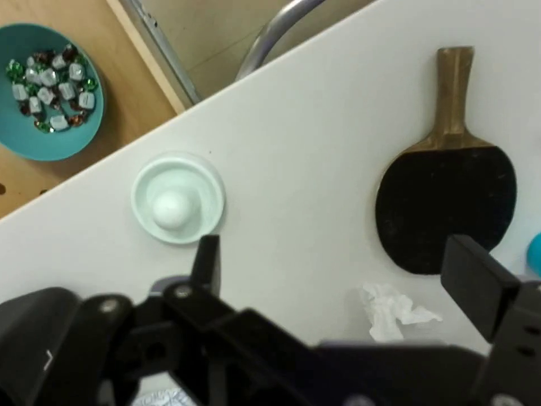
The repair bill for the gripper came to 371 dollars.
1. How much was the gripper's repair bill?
371 dollars
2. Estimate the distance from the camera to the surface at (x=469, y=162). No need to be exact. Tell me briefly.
The surface at (x=469, y=162) is at a depth of 45 centimeters.
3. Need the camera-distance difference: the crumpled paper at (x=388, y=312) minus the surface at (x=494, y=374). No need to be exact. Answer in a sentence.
The distance from the camera to the crumpled paper at (x=388, y=312) exceeds that to the surface at (x=494, y=374) by 41 centimeters.
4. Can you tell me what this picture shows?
A black gripper is over a white table holding a paddle with a wooden handle, a small pale dish with a white ball in it and a crumpled white tissue, with a teal bowl of wrapped candies off to the side.
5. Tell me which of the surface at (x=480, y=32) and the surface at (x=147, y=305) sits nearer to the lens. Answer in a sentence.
The surface at (x=480, y=32) and the surface at (x=147, y=305) differ in depth, and the closer of them is the surface at (x=147, y=305).
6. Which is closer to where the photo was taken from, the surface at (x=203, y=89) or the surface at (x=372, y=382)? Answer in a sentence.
Between the surface at (x=203, y=89) and the surface at (x=372, y=382), the one more in the foreground is the surface at (x=372, y=382).
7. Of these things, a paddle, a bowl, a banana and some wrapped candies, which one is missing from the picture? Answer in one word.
Banana
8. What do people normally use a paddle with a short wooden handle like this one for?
It is used to hit the ball in table tennis.
